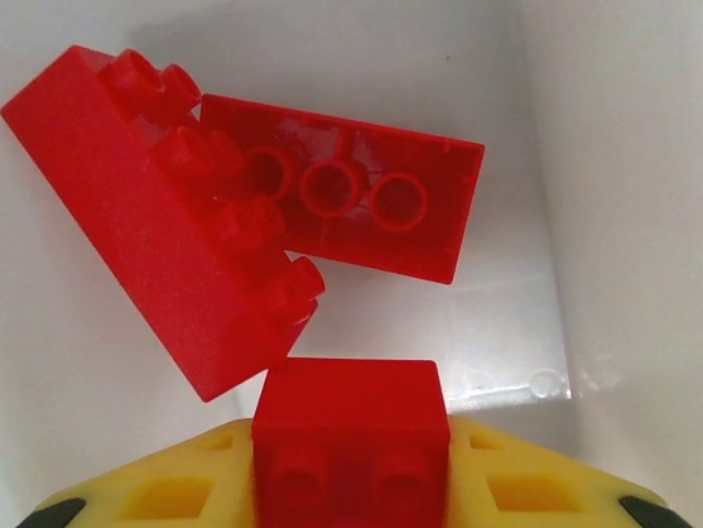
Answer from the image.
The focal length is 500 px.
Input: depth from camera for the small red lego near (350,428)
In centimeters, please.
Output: That's 7.6 cm.
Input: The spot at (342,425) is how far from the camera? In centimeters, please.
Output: I'd estimate 7.6 cm.
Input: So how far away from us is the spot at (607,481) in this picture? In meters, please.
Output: Roughly 0.066 m.
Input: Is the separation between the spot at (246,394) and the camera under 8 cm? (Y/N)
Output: N
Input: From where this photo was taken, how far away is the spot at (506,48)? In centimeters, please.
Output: The depth is 12.1 cm.
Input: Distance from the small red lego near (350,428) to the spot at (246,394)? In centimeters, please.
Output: It comes to 8.4 cm.
